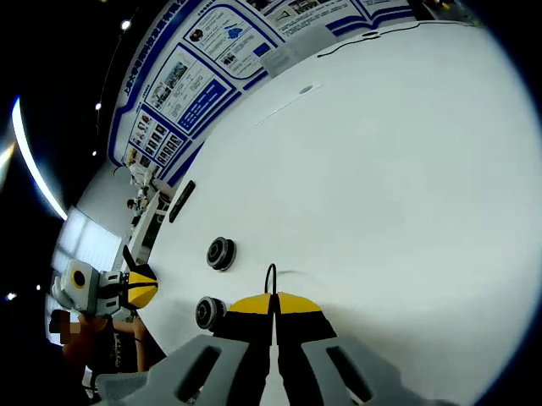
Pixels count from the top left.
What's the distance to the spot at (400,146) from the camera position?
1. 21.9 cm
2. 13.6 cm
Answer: 2
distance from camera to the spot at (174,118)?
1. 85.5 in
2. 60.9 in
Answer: 1
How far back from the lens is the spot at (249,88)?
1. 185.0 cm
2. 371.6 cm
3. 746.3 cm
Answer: 1
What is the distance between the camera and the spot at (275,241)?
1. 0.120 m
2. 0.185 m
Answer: 2
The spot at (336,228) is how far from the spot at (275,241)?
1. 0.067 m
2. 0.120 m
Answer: 1
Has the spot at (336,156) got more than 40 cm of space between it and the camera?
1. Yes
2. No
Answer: 2
